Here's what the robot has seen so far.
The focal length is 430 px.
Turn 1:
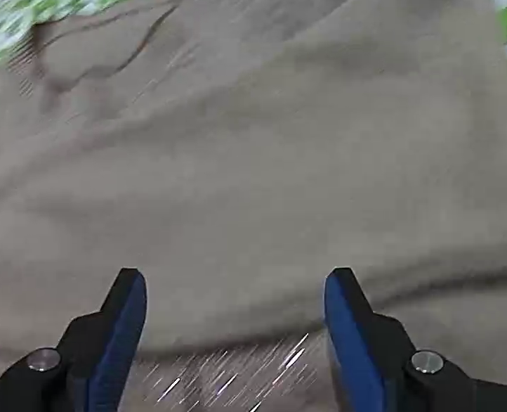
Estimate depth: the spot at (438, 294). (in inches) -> 5.5
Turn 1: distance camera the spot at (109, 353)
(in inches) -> 3.4
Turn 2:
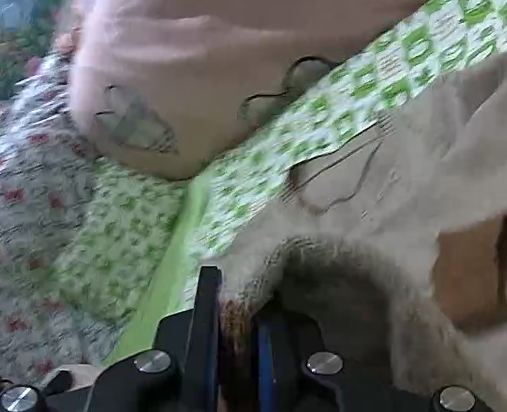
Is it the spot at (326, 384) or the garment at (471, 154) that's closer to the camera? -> spot at (326, 384)
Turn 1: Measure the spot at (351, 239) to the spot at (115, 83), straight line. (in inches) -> 7.6
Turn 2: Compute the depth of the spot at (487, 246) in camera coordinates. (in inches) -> 8.4
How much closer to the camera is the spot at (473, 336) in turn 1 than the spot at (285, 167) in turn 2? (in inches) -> 17.3
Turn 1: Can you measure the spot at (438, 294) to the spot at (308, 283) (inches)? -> 1.9
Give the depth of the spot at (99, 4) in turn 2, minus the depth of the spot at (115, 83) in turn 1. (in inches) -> 14.5
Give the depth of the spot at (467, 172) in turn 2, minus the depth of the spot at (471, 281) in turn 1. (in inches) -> 6.1
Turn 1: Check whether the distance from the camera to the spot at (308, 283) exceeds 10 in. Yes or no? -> no
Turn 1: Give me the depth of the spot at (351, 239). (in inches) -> 6.2
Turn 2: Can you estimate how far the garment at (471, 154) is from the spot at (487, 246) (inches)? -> 4.1
